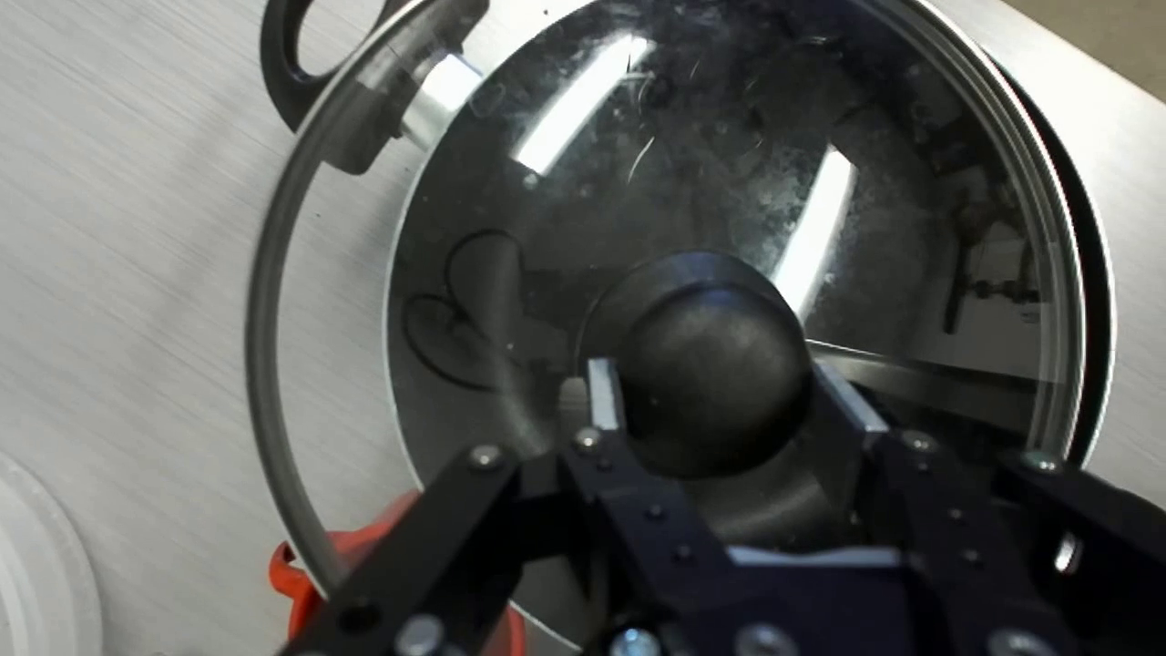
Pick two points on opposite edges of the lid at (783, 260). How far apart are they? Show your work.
Physical size ≈ 23.8 cm
Opposite edges: (251, 304), (1073, 237)
Apparent size = √((1073 − 251)² + (304 − 237)²) = 825 px
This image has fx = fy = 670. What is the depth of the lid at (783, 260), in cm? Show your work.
Depth = focal length × physical size / apparent size = 670 × 23.8 / 825 = 19.3 cm
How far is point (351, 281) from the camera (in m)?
0.337
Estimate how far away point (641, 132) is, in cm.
19.6
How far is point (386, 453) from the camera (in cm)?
34.0
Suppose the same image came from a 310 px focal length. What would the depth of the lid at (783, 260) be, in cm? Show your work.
Depth = focal length × physical size / apparent size = 310 × 23.8 / 825 = 8.9 cm
